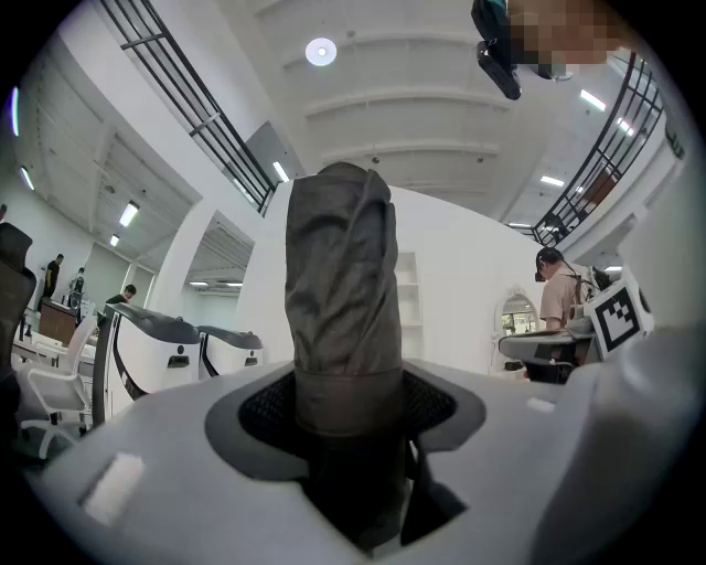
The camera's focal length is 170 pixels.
Does pixel 255,353 fall at a range of less than 0.6 meters from the camera? (yes/no)

No.

Camera distance of pixel 431,151?

3.83 meters.

Distance of pixel 474,310 from the lens?

1.28 meters.

What depth would a depth sensor at the camera report for pixel 363,156?

4.36 meters.

Kindly provide the distance between pixel 474,310 and pixel 306,137.

5.28 meters.

Distance from camera to pixel 451,153 minus distance to pixel 455,281: what is it?

2.31 meters.

What's the depth to pixel 306,137?

3.61 meters.

